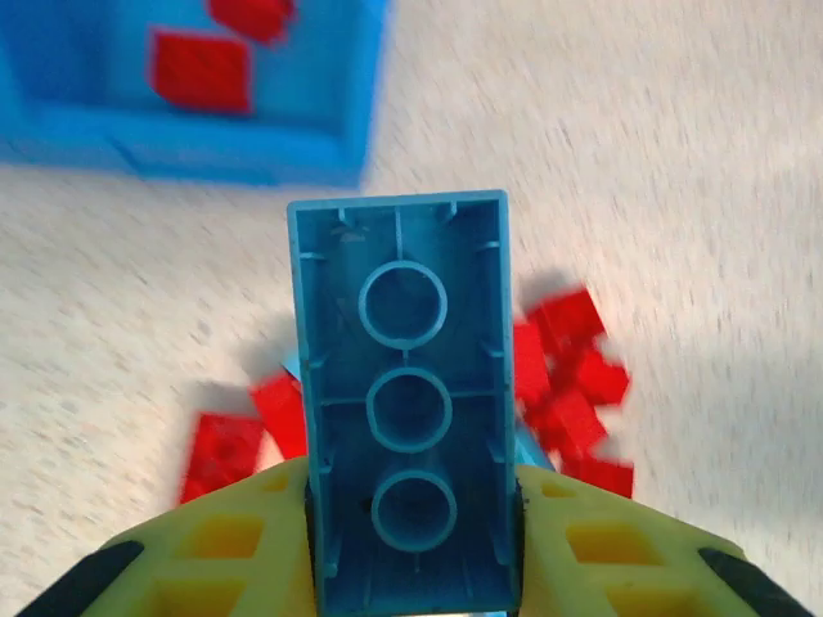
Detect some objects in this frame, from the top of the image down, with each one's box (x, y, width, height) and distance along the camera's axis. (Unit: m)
red toy brick: [150, 30, 101, 84]; 0.255 m
red toy brick: [527, 288, 79, 68]; 0.275 m
red toy brick: [513, 321, 37, 85]; 0.254 m
red toy brick: [552, 348, 78, 58]; 0.262 m
red toy brick: [251, 371, 56, 89]; 0.225 m
red toy brick: [530, 389, 78, 67]; 0.254 m
red toy brick: [180, 413, 84, 91]; 0.224 m
red toy brick: [561, 456, 73, 43]; 0.260 m

